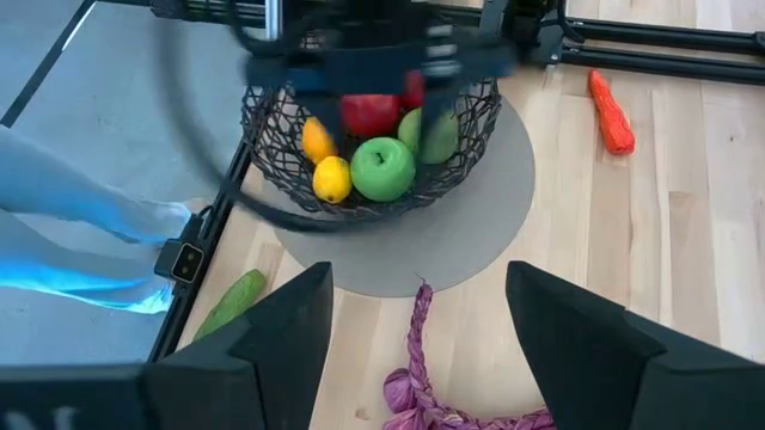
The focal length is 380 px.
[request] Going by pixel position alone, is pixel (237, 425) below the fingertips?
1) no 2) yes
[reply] 2
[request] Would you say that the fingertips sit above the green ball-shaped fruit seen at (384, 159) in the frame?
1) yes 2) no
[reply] 2
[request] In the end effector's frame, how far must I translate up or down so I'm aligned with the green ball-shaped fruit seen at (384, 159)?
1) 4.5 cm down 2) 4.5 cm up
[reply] 1
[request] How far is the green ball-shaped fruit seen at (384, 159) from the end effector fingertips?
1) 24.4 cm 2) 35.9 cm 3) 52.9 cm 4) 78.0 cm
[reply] 2
